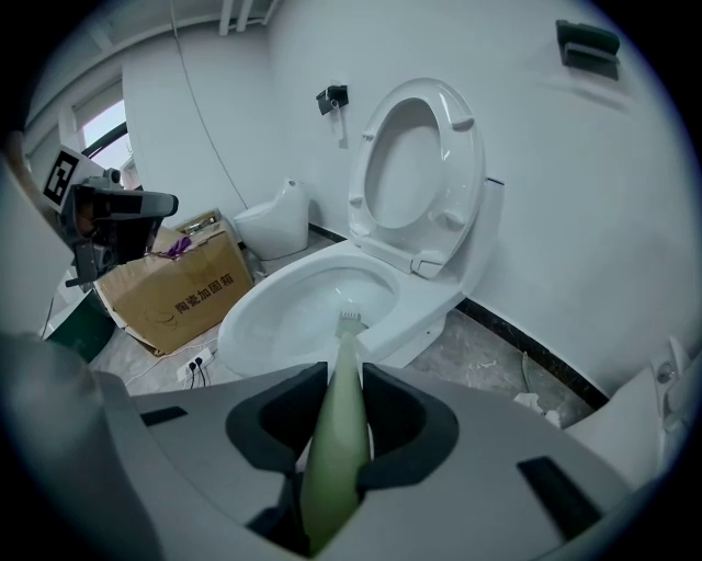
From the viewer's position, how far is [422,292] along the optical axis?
329mm

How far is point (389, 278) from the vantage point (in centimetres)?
40.6

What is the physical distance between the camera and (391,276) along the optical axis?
402mm

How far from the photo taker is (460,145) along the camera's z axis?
0.689 feet

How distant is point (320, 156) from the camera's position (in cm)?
109.4

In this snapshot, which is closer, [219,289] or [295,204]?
[219,289]

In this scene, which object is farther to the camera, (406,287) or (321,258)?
(321,258)

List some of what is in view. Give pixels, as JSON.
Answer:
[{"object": "white wall", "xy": [569, 176]}]

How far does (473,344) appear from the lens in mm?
587

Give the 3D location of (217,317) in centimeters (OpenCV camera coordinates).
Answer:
(-76.4, 20.2, 82.2)

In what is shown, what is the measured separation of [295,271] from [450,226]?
0.390 m

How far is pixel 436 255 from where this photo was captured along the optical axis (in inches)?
12.51

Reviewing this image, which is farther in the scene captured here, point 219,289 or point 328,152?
point 328,152

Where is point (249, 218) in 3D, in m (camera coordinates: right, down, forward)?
(-0.758, -0.500, 1.129)

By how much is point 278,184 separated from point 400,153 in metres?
1.755

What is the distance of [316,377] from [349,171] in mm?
1157

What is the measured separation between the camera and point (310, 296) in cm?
50.1

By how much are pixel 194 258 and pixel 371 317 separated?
86.6cm
